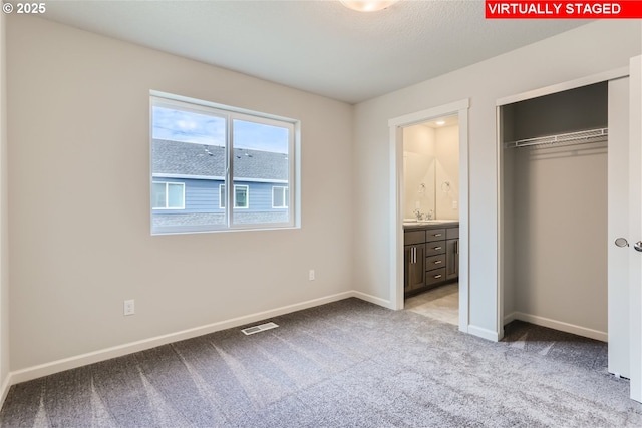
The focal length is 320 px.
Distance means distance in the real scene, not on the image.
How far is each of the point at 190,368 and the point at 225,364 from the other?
0.24 meters

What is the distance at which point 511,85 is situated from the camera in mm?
2674

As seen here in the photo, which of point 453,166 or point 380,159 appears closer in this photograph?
point 380,159

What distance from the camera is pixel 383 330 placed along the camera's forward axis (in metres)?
3.03

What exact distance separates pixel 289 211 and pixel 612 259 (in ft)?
9.21

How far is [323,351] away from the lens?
2576mm

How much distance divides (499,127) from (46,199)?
3527 mm

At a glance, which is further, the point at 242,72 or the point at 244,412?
the point at 242,72

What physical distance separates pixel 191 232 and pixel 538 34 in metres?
3.23

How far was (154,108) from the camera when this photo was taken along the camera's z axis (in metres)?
2.79

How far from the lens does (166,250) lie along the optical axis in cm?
273

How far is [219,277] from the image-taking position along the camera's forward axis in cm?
304

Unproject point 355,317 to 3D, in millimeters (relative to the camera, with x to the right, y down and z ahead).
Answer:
(364, 1088, 3381)

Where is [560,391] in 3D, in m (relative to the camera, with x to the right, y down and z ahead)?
(1.48, 1.10, 1.99)

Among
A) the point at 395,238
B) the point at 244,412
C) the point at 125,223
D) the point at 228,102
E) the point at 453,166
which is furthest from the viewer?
the point at 453,166

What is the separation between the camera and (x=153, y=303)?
267 cm

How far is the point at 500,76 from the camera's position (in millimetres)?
2732

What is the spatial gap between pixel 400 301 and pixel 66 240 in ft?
10.3

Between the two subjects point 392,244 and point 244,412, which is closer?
point 244,412

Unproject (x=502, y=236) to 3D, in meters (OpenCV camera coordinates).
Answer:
(1.60, 0.20, 2.84)

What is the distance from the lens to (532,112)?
10.6 feet

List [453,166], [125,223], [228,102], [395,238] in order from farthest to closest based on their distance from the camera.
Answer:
[453,166], [395,238], [228,102], [125,223]

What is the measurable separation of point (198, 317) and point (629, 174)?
3371 mm
